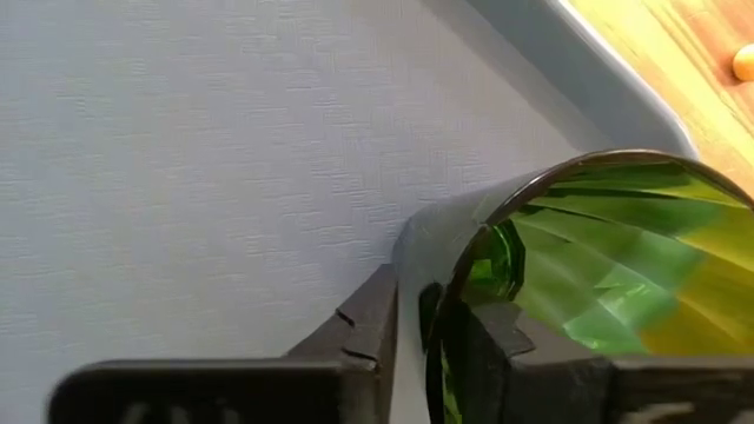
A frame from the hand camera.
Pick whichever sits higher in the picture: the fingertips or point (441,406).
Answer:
the fingertips
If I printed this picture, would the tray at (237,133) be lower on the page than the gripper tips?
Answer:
no
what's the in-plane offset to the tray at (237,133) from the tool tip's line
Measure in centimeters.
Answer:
left: 7.9 centimeters, up: 2.8 centimeters
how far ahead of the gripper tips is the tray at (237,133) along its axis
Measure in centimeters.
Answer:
~8.3 centimeters
